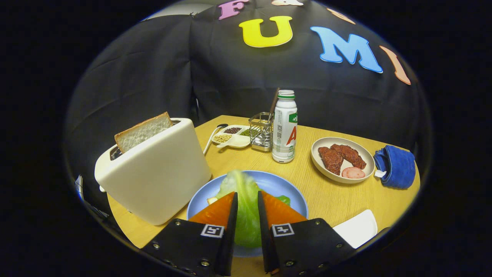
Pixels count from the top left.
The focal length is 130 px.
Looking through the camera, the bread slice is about 6 inches away.
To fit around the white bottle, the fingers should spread 2 inches.
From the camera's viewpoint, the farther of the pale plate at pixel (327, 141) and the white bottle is the pale plate.
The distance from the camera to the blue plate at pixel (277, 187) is 9 inches.
